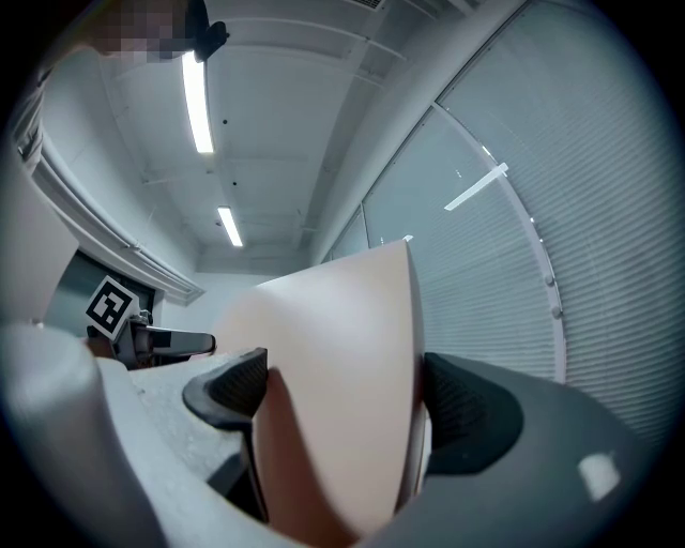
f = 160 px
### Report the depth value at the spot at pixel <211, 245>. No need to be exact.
3.8 m

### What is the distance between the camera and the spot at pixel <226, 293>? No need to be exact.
3.6 m

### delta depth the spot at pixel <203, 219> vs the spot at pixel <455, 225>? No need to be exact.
2.1 m

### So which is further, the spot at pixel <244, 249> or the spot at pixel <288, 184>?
the spot at pixel <244, 249>

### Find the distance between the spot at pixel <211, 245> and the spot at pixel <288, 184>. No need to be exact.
3.1 m

